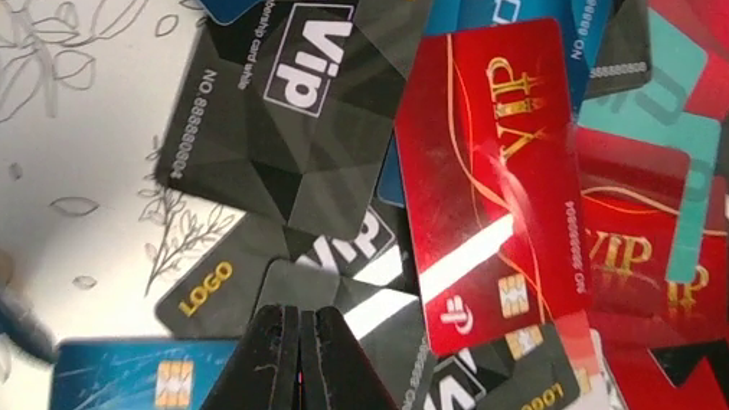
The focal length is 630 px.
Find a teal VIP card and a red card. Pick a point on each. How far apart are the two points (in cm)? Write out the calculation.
Teal VIP card: pixel (641, 115), depth: about 18.9 cm
Red card: pixel (484, 115), depth: about 17.0 cm
Gap in the image plane: about 5.4 cm
Depth gap = 18.9 - 17.0 = 1.9 cm
Total distance = sqrt(gap in the image plane^2 + depth gap^2) = sqrt(5.4^2 + 1.9^2) = 5.7 cm
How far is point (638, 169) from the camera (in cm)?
19.0
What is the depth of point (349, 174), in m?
0.160
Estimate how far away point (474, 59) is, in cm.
16.9
